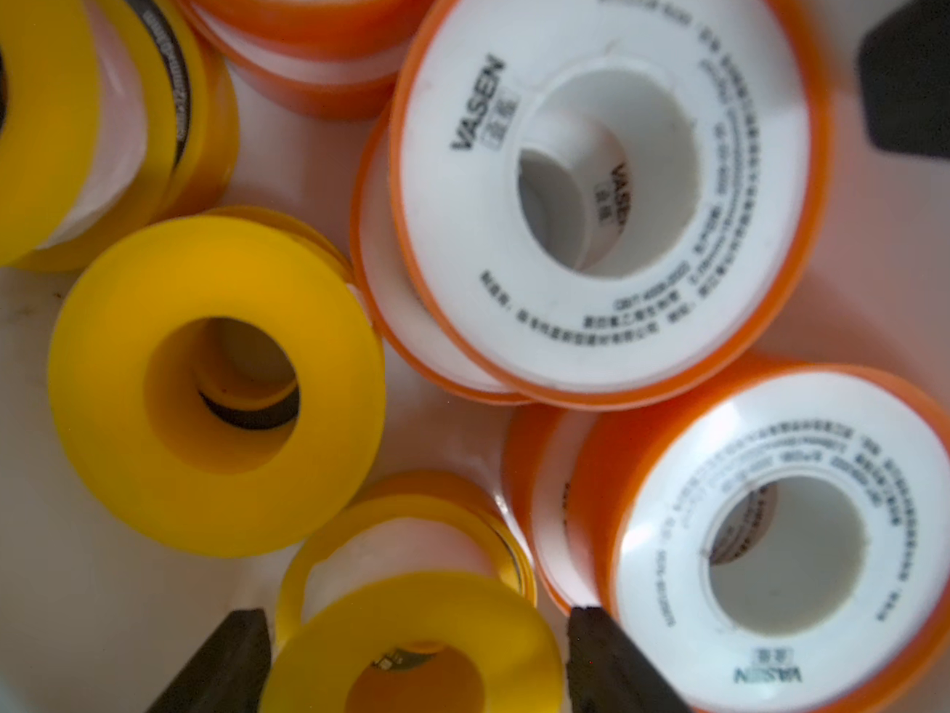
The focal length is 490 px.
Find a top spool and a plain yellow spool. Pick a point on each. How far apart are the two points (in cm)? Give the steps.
Top spool: at (625, 135), depth: about 8.7 cm
Plain yellow spool: at (500, 669), depth: about 8.8 cm
Offset across the image: about 9.2 cm
Depth offset = 8.8 - 8.7 = 0.1 cm
Straight-line distance = sqrt(offset across the image^2 + depth offset^2) = sqrt(9.2^2 + 0.1^2) = 9.2 cm
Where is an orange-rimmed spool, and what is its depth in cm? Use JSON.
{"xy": [794, 674], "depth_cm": 9.5}
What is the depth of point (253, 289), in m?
0.083
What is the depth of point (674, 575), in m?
0.092
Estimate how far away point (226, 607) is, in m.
0.137
